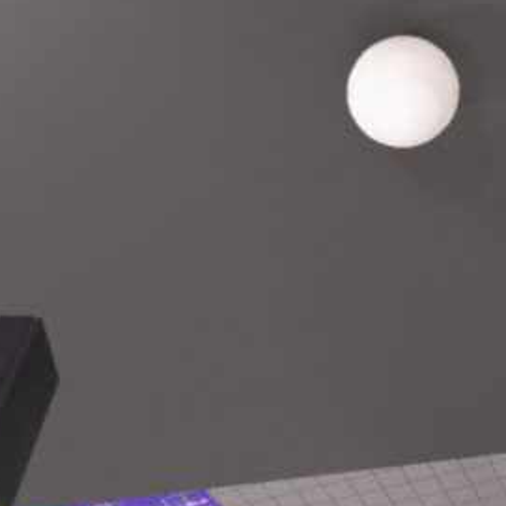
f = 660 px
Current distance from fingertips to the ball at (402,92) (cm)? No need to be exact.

12 centimeters.

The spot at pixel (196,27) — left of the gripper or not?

Yes.

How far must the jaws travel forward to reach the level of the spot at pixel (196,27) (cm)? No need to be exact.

15 centimeters.

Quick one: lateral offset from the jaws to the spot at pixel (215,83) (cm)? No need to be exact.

3 centimeters left.

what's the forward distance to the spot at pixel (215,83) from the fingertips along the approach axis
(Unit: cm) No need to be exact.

15 centimeters.

